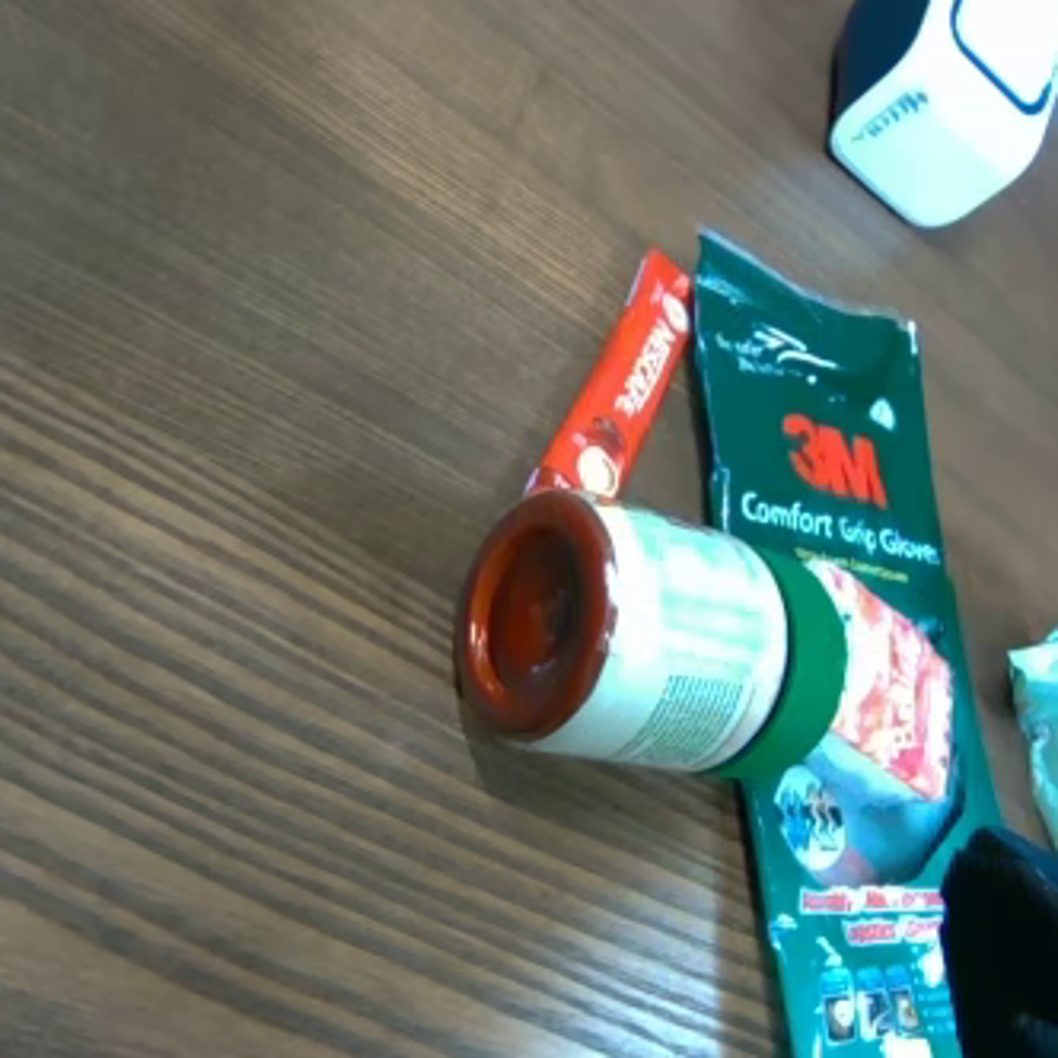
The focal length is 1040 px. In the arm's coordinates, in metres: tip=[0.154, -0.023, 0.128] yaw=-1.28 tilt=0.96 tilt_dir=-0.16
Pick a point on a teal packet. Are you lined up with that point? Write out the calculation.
Teal packet: at (807, 361)
Where the gripper would land if lowered vertically: (40, 908)
Gap right in the image ≈ 0.257 m
Gap up in the image ≈ 0.202 m
Image right, in the arm's axes = (cos(yaw), sin(yaw)) = (cos(-1.28), sin(-1.28)) = (0.287, -0.958)
Image up, in the arm's axes = (-sin(yaw), cos(yaw)) = (0.958, 0.287)
Move = gap right × image right + gap up × image up = 0.257 × (0.287, -0.958) + 0.202 × (0.958, 0.287) = (0.267, -0.188) m
Goal = tip + move = (0.154, -0.023) + (0.267, -0.188) = (0.421, -0.211) m
Distance to move = √(0.267² + (-0.188)²) = 0.327 m
Lined up (within 0.02 m)? 0.327 ≥ 0.02, so no
